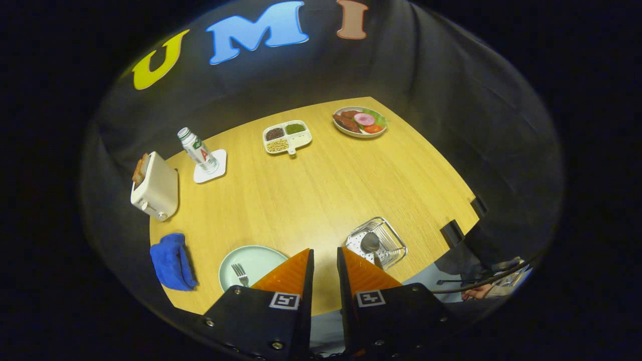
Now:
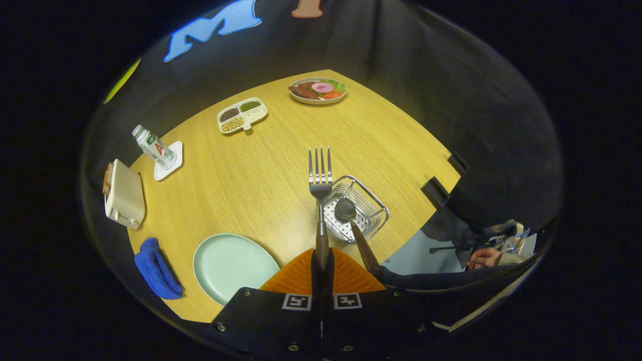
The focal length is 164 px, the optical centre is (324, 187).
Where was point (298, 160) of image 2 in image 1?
[336, 191]
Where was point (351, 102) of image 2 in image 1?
[390, 138]
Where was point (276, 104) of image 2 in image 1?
[319, 131]
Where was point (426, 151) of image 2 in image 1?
[451, 193]
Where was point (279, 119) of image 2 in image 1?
[321, 148]
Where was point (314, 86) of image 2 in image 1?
[356, 117]
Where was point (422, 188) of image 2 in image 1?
[441, 229]
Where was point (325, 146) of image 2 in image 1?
[361, 182]
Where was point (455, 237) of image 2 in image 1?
[465, 271]
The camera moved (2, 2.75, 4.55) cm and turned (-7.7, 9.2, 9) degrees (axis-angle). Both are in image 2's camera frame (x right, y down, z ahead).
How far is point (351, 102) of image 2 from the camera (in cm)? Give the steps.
Match in image 1: (390, 138)
Lens distortion: too large to triangulate
Depth by eye: about 49.8 cm
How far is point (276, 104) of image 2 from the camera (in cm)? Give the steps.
Match in image 1: (319, 131)
Lens distortion: too large to triangulate
Depth by eye: about 47.9 cm
